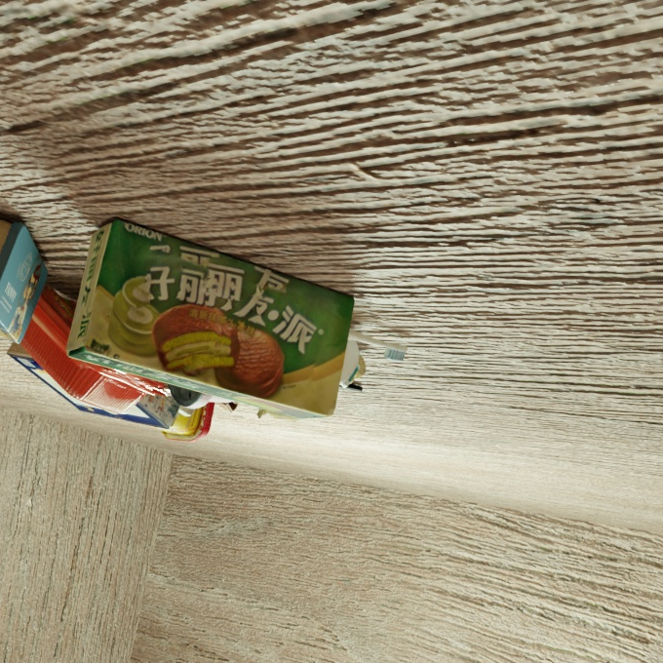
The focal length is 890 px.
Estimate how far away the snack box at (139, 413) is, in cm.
124.4
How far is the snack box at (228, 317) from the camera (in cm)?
78.1
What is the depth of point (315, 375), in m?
1.03
